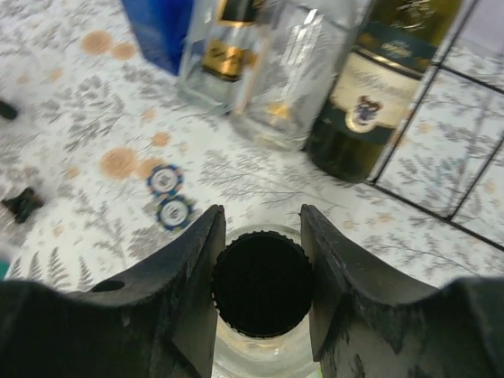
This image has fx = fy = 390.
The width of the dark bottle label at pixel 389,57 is three inches.
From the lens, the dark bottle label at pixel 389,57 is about thirteen inches away.
